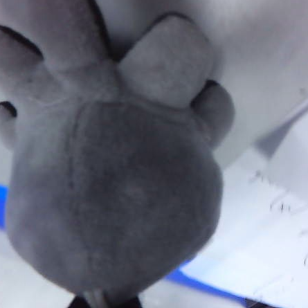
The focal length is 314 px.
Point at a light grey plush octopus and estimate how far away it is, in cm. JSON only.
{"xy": [111, 176], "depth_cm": 7.2}
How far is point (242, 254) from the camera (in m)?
0.179
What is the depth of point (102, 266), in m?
0.071
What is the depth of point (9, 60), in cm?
9.4
